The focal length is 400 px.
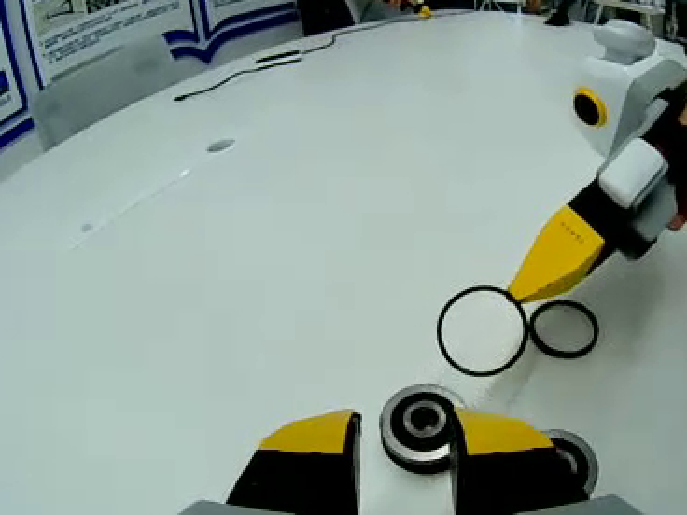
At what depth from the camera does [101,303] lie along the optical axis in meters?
0.296

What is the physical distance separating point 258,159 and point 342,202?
0.158m

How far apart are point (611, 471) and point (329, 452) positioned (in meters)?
0.152

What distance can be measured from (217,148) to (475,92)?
0.394m

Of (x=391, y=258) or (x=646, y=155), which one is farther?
(x=391, y=258)

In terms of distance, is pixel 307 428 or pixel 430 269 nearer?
pixel 307 428

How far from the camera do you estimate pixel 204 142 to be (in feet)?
1.742

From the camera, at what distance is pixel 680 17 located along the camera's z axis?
3074mm

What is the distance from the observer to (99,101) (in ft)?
2.702

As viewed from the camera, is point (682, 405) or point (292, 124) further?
point (292, 124)

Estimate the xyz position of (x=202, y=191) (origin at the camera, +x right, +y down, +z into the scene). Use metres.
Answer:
(-0.158, -0.071, 0.416)

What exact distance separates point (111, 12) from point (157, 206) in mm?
1877

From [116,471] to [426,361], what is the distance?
7.83 inches

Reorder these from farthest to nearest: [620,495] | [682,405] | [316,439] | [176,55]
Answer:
[176,55]
[682,405]
[620,495]
[316,439]

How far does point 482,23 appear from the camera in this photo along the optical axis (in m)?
1.158

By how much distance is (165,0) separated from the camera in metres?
1.659

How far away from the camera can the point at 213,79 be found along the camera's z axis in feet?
2.905

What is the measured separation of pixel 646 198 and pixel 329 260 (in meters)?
0.216

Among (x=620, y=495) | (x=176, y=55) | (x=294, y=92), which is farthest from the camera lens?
(x=176, y=55)

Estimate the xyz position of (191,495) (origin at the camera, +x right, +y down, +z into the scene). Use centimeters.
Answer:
(-8.3, 12.5, 16.9)

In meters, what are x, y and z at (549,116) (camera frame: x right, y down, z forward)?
(0.271, -0.187, 0.449)

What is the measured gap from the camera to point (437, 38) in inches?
37.23

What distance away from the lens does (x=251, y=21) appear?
212.1 cm
